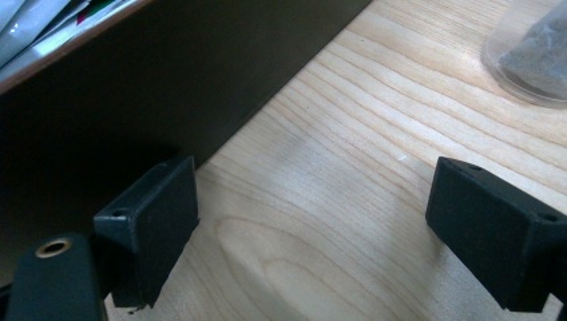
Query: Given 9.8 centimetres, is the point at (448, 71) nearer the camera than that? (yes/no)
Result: No.
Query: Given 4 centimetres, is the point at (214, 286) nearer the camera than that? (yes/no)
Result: No.
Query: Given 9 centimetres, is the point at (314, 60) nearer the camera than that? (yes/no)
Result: No.
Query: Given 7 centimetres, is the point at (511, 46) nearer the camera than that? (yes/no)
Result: No.
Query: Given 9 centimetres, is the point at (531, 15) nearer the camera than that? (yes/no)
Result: No.
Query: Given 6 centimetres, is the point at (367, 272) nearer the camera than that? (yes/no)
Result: No.
